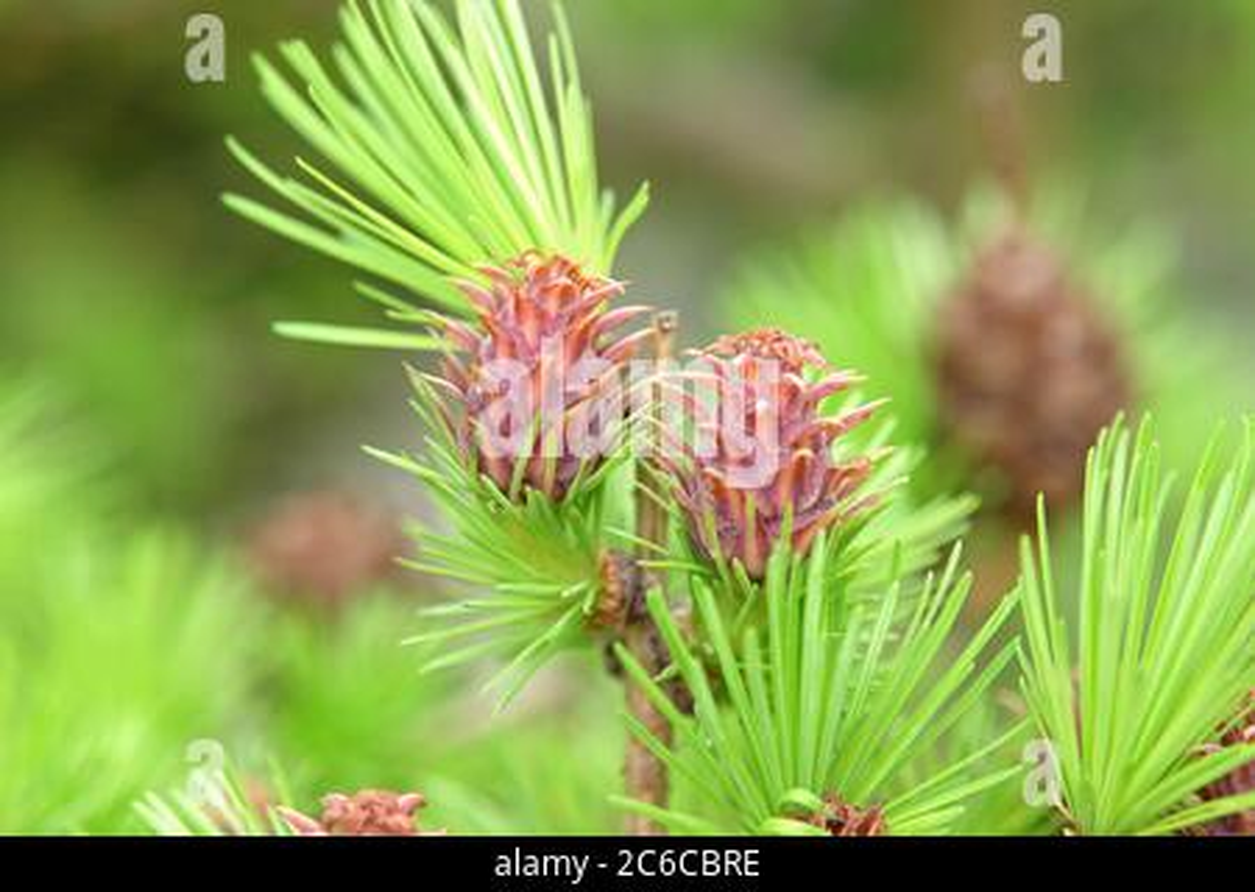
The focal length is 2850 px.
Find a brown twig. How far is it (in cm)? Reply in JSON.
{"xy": [645, 636], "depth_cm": 22.9}
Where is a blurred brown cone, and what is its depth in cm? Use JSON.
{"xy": [1027, 372], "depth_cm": 32.7}
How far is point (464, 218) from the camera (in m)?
0.22
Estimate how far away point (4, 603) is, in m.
0.33
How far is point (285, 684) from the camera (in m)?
0.34
